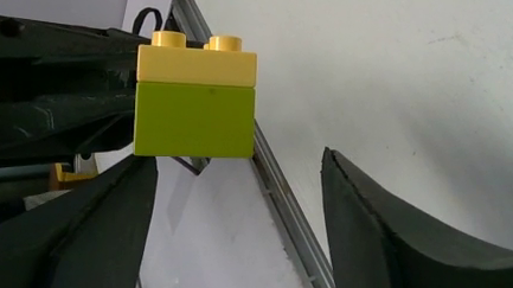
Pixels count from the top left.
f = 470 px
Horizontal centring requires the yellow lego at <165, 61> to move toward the right.
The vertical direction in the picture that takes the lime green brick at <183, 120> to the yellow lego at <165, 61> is up.
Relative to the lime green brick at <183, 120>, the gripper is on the right.
